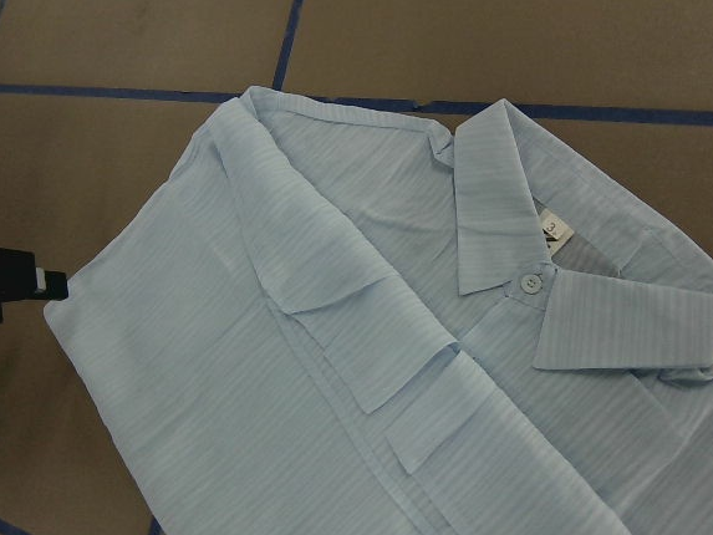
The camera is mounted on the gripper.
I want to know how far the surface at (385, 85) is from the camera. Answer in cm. approximately 43.8cm
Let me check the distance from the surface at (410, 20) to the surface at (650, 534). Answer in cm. approximately 38.1cm
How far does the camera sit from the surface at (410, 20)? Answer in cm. approximately 44.3cm
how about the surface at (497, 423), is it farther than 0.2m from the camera yes
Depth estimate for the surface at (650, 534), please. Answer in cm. approximately 32.0cm
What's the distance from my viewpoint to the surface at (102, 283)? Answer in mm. approximately 487mm
